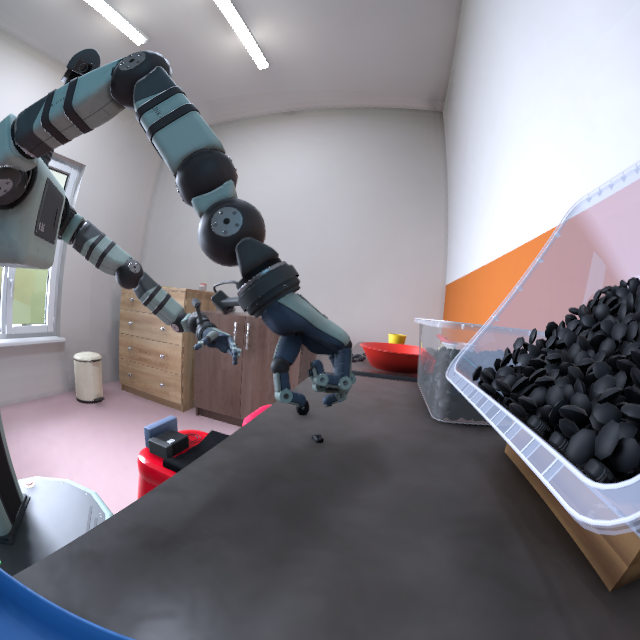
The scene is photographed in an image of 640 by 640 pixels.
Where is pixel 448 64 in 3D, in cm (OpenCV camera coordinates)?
(89.9, -178.7, 135.1)

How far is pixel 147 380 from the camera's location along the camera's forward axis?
2.078m

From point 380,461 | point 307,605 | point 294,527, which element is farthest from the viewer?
point 380,461

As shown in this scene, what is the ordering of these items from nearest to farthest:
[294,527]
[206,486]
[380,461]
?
1. [294,527]
2. [206,486]
3. [380,461]

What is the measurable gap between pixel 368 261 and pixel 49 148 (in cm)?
201.3

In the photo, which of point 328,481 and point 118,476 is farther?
point 118,476

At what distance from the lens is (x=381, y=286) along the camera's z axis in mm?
2087

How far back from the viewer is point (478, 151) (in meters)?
1.116

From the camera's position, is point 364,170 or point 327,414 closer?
point 327,414

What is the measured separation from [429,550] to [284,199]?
2.423m

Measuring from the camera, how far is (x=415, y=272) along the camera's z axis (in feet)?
6.656

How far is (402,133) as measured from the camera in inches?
79.23

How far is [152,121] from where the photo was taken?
237 millimetres

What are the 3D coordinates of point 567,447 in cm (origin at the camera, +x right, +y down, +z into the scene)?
(12.3, 6.3, 9.8)

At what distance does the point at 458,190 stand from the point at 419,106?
104.2 centimetres

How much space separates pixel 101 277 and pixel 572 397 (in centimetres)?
296.6

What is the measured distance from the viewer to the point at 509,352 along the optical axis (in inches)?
10.55

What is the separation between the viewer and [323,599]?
0.316 feet

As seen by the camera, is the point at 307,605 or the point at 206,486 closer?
the point at 307,605

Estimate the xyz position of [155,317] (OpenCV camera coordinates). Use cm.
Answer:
(-128.4, -2.0, 204.0)

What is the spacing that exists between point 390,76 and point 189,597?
256.4 centimetres

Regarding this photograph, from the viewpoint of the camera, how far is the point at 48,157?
386 mm

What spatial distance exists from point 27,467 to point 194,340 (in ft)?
5.033
